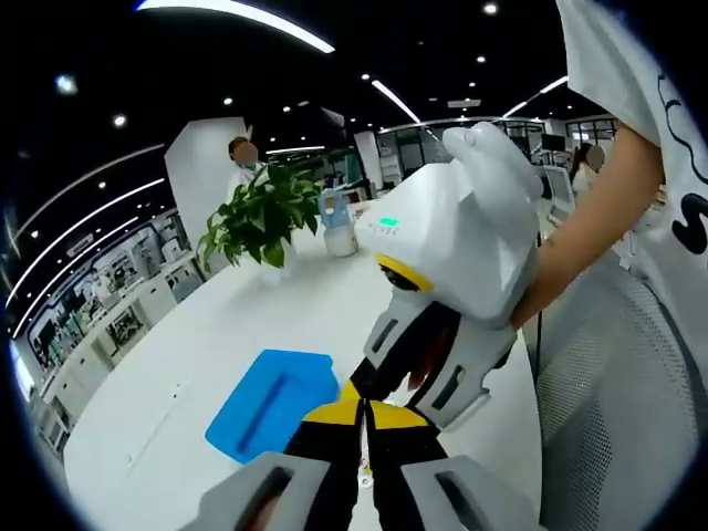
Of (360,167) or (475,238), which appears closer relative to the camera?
(475,238)

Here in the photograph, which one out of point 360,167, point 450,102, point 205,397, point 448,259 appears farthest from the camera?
point 450,102

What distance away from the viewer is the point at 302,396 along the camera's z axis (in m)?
0.293

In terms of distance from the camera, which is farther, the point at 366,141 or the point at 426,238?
the point at 366,141

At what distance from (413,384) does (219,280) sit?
987 mm

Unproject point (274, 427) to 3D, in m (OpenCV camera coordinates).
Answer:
(-0.120, 0.189, 0.250)

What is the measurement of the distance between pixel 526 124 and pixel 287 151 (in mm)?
5672

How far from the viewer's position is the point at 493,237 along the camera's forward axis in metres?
0.074

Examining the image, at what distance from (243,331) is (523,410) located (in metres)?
0.546

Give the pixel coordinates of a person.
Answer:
[238, 160]

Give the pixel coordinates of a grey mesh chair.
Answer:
(620, 387)

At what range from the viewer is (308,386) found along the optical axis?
0.307 metres

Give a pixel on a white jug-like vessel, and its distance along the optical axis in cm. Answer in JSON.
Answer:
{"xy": [337, 227], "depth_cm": 67.8}

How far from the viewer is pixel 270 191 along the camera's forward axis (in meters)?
0.543

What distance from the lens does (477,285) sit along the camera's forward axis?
77mm

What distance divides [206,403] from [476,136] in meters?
0.477

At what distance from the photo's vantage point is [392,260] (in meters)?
0.085

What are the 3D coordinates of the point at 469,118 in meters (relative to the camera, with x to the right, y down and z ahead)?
(2.572, -4.126, 4.261)

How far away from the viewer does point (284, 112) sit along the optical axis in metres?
2.981

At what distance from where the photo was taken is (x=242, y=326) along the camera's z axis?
49.7cm
